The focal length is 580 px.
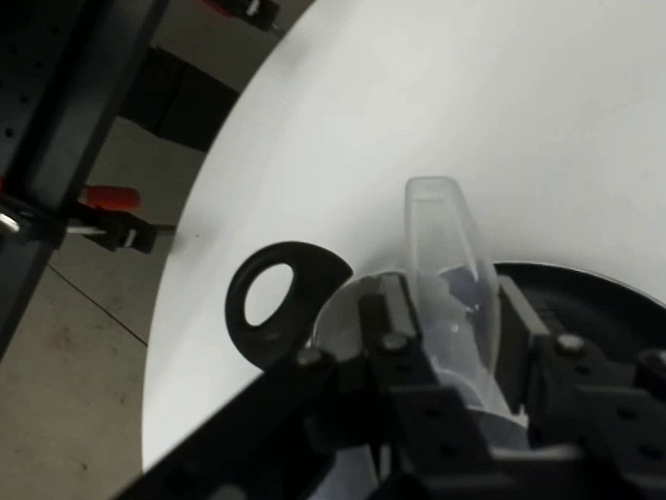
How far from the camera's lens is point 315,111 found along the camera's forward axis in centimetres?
45.6

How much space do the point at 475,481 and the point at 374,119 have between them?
38.3 cm

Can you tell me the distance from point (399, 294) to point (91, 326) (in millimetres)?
1498

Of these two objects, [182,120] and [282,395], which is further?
[182,120]

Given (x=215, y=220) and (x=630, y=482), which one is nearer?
(x=630, y=482)

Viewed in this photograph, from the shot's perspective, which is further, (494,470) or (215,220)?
(215,220)

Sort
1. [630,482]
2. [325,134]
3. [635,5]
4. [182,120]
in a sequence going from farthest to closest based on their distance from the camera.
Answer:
[182,120]
[325,134]
[635,5]
[630,482]

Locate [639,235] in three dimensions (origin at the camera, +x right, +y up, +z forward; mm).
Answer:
(202, 10, 385)

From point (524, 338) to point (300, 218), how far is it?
338 mm

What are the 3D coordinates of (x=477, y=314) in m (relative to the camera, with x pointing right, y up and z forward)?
(0.039, -0.017, 0.156)

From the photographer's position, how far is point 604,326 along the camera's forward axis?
1.168 ft

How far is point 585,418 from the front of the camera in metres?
0.097

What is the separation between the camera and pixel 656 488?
0.079m

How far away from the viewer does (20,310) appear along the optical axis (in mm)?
400

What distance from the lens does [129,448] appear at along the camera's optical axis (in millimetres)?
1474

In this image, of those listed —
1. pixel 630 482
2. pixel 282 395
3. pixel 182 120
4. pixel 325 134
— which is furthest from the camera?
pixel 182 120

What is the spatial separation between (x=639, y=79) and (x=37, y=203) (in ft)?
1.324

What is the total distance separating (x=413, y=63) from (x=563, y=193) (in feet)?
0.469

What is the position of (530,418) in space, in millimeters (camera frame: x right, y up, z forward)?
(43, -37, 128)

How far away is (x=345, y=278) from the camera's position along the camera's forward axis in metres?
0.340

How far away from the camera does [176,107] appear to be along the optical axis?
21.93 inches

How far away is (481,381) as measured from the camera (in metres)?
0.150

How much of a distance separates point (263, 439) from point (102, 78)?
0.339 meters
